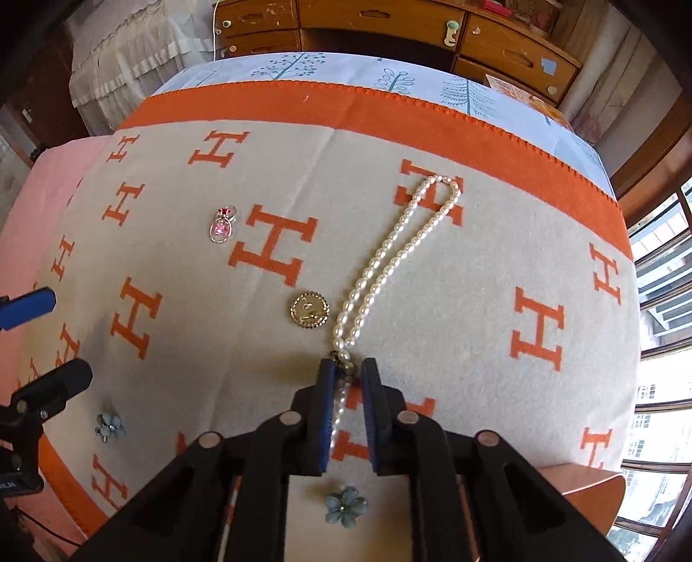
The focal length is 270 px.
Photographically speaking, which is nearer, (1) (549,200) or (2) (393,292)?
(2) (393,292)

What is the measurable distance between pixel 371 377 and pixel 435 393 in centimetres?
4.3

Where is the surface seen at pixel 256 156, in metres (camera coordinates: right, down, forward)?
(-0.068, -0.105, 0.169)

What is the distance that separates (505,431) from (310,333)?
4.91 inches

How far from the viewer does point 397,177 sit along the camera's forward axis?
6.37 inches

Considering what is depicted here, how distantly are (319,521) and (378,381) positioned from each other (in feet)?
0.300

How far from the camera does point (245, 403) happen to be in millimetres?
123

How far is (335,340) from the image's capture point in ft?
0.431

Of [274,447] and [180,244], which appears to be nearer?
[274,447]

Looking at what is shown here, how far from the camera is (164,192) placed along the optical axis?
16.4cm

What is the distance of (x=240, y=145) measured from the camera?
0.572 feet

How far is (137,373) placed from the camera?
0.126 meters

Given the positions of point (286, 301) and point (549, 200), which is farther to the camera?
point (549, 200)

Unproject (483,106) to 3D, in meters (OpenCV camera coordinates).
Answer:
(0.145, -0.202, 0.198)

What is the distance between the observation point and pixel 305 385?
127mm

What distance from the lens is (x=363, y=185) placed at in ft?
0.523

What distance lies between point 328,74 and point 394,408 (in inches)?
12.13
